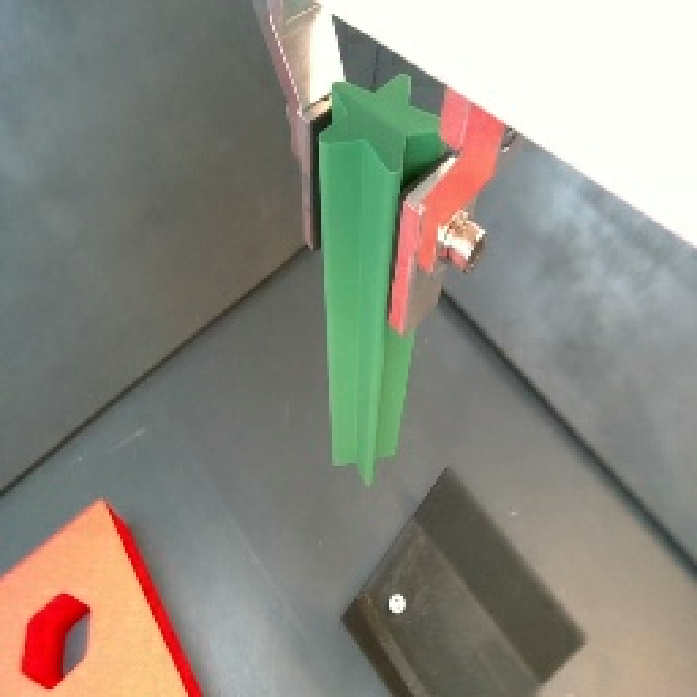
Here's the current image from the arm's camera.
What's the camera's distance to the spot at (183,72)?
Approximately 0.33 m.
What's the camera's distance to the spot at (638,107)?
Approximately 0.06 m.
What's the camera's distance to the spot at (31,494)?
Approximately 0.31 m.
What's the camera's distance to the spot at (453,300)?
Approximately 0.41 m.
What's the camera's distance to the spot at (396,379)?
Approximately 0.18 m.
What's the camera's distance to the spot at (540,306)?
Approximately 0.38 m.
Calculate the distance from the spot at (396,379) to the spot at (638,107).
Approximately 0.13 m.
